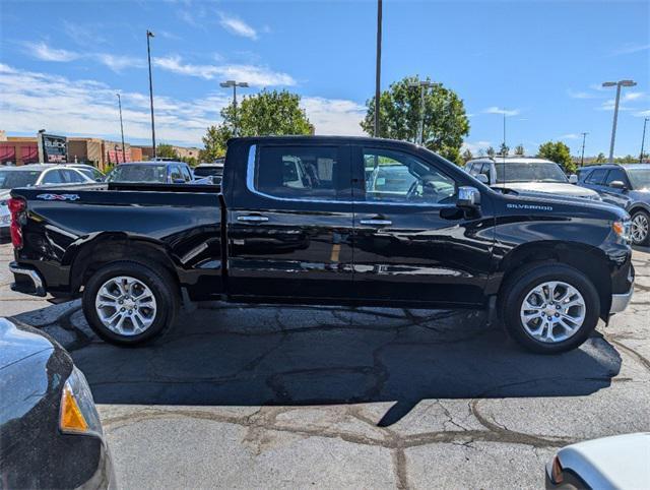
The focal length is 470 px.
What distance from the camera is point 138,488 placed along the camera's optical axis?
259 centimetres

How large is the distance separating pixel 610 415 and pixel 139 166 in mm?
11826

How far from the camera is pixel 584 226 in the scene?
428 cm

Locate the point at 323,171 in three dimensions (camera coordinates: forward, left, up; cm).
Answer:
(439, 1, 68)

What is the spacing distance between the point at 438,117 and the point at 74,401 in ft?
168

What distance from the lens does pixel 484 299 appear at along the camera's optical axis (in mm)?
4402

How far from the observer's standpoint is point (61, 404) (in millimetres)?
1787

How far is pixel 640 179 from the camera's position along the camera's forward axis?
37.4ft

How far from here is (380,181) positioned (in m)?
4.46

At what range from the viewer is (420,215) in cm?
424

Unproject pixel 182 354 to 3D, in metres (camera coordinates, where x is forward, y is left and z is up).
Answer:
(4.41, 1.33, -1.02)

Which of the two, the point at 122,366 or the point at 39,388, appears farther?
the point at 122,366

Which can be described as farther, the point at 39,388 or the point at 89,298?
the point at 89,298

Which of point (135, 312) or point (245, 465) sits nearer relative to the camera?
point (245, 465)

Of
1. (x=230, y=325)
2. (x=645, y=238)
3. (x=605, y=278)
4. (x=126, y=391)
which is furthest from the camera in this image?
(x=645, y=238)

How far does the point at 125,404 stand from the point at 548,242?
379cm

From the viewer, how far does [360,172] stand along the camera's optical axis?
14.3 feet

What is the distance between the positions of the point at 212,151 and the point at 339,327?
48117 mm

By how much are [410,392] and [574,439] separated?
3.73 ft

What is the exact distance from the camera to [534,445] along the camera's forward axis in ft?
9.84

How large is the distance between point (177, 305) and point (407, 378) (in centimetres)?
226

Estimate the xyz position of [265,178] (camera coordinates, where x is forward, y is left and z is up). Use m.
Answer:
(4.42, 0.55, 0.62)

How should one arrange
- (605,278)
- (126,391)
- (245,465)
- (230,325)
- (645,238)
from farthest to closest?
(645,238) > (230,325) > (605,278) > (126,391) > (245,465)
